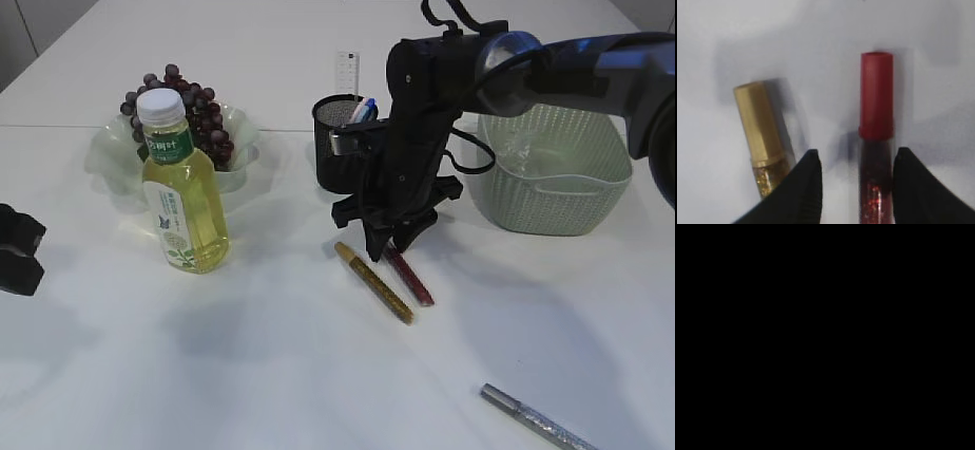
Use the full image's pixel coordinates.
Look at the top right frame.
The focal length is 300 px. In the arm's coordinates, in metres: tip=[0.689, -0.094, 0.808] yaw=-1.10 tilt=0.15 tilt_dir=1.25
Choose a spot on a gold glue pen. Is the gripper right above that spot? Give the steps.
Gold glue pen: at (764, 136)
Going straight down, the gripper lands at: (855, 157)
Offset right in the picture ≈ -0.036 m
Offset up in the picture ≈ 0.009 m
Picture right, in the arm's axes = (cos(yaw), sin(yaw)) = (cos(-1.10), sin(-1.10)) = (0.454, -0.891)
Picture up, in the arm's axes = (-sin(yaw), cos(yaw)) = (0.891, 0.454)
Move = offset right × picture right + offset up × picture up = -0.036 × (0.454, -0.891) + 0.009 × (0.891, 0.454) = (-0.008, 0.036) m
Goal = tip + move = (0.689, -0.094) + (-0.008, 0.036) = (0.681, -0.058) m
Length of the move = √((-0.008)² + 0.036²) = 0.037 m
Lined up (within 0.02 m)? 0.037 ≥ 0.02, so no
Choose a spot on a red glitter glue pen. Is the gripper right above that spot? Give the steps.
Red glitter glue pen: at (875, 142)
Going straight down, the gripper lands at: (855, 157)
Offset right in the picture ≈ 0.008 m
Offset up in the picture ≈ 0.009 m
Picture right, in the arm's axes = (cos(yaw), sin(yaw)) = (cos(-1.10), sin(-1.10)) = (0.454, -0.891)
Picture up, in the arm's axes = (-sin(yaw), cos(yaw)) = (0.891, 0.454)
Move = offset right × picture right + offset up × picture up = 0.008 × (0.454, -0.891) + 0.009 × (0.891, 0.454) = (0.012, -0.003) m
Goal = tip + move = (0.689, -0.094) + (0.012, -0.003) = (0.701, -0.097) m
Length of the move = √(0.012² + (-0.003)²) = 0.012 m
Lined up (within 0.02 m)? 0.012 < 0.02, so yes
